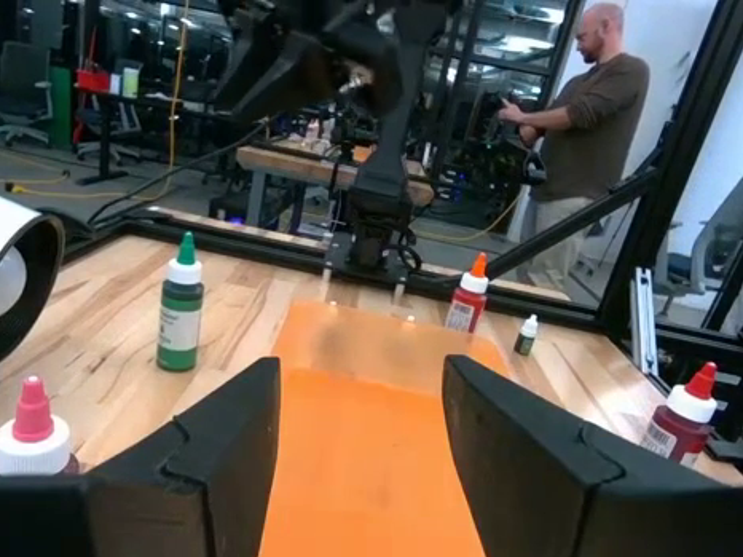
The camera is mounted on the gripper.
Pushing it away from the image centre, which direction does the green bottle seen at x=182, y=286 go: right or left?
Answer:
Left
Trimming the image from the top edge downward, which of the green bottle seen at x=182, y=286 or the pink-topped bottle seen at x=34, y=436 stays visible longer?
Answer:
The pink-topped bottle
After turning this image 90 degrees to the right, is the pink-topped bottle seen at x=34, y=436 in the bottom or top half?
Answer:
Top
